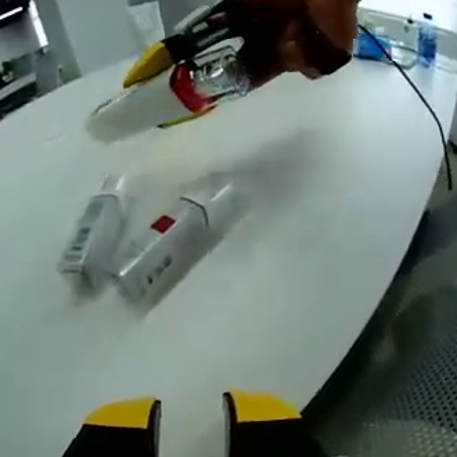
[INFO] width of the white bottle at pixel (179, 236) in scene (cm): 4.2
